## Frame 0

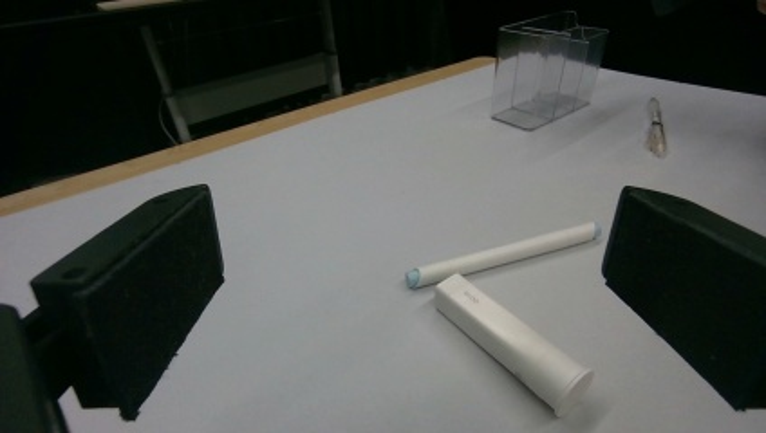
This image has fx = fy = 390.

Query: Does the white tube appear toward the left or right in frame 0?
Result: Right
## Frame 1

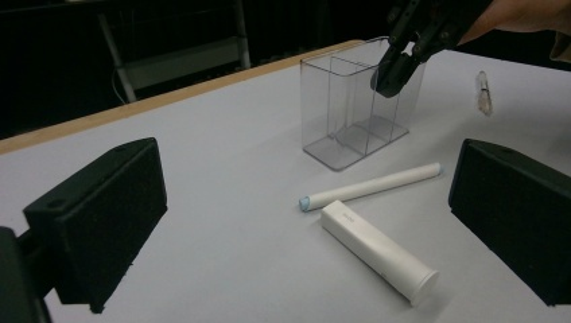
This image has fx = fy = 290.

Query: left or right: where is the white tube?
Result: Right
